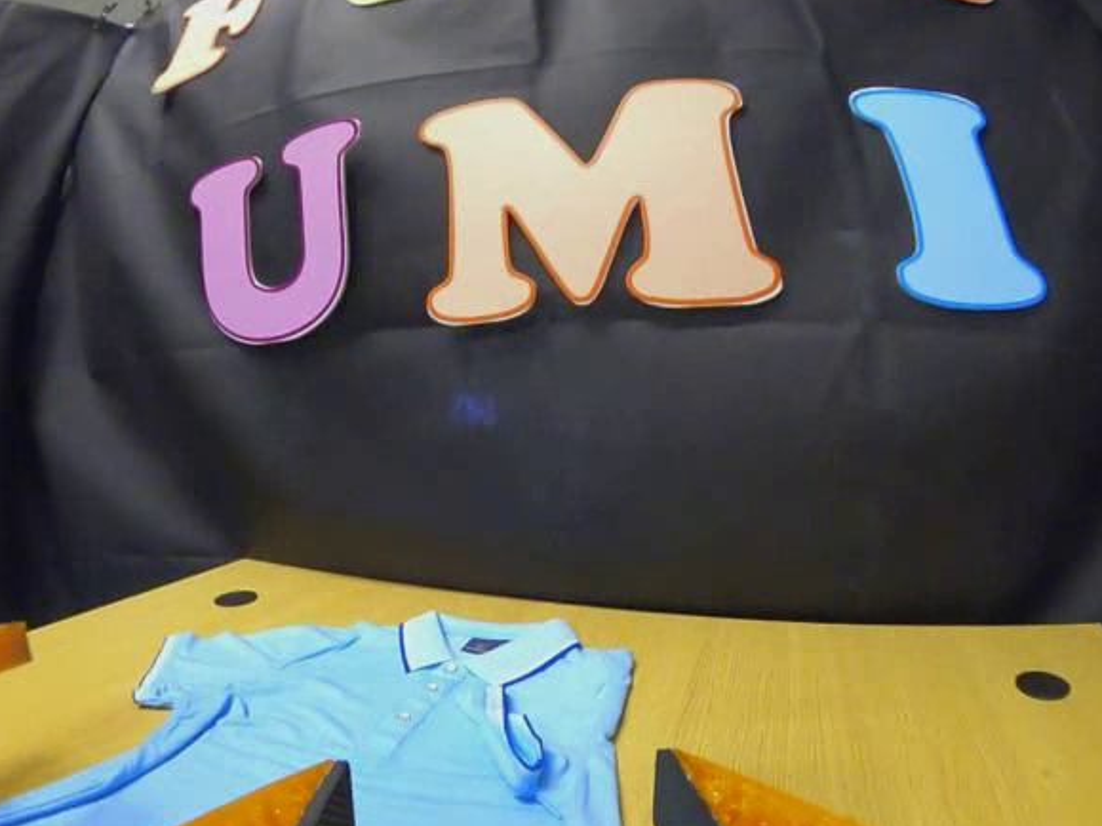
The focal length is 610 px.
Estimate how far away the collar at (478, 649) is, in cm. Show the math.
True size: about 14.9 cm
Opposite edges: (400, 645), (559, 654)
Size in pixels = sqrt((559 - 400)^2 + (654 - 645)^2) = 159 px
Distance from the camera = focal length * true size / size in pixels = 610 * 14.9 / 159 = 57.2 cm
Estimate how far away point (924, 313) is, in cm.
44.8
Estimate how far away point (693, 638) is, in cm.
55.4
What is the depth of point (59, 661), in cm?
49.6
